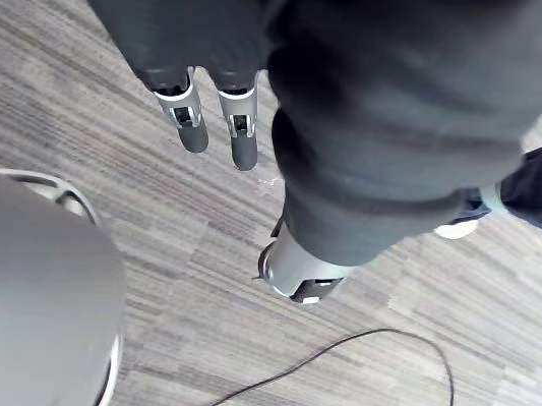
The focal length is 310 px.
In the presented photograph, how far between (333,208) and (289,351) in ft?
2.029

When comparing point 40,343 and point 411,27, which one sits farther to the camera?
point 40,343

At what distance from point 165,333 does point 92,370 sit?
46.4cm

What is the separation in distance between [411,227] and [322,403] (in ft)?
2.345

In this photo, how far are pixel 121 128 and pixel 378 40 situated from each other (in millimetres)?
528

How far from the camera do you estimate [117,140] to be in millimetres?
498

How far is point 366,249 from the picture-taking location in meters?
0.093

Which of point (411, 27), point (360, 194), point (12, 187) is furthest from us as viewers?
point (12, 187)

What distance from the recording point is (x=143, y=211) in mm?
515

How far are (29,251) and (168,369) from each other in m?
0.532

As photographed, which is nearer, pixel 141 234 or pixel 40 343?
pixel 40 343

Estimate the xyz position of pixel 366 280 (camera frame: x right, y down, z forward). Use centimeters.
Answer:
(21.6, 17.3, 68.3)

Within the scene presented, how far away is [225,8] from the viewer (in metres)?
0.065

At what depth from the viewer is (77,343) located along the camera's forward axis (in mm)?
100

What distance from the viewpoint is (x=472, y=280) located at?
789 millimetres

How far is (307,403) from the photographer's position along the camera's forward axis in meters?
0.634

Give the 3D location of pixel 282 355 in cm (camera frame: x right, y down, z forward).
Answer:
(2.4, 30.2, 61.0)

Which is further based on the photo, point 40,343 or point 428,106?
point 40,343

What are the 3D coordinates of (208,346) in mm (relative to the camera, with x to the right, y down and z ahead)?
(-110, 256, 556)

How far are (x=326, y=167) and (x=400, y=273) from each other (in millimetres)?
735

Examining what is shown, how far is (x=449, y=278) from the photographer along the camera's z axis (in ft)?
2.511

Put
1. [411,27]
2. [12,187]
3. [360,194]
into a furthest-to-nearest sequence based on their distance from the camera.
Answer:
[12,187]
[360,194]
[411,27]

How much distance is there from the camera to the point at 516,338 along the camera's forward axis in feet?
2.773
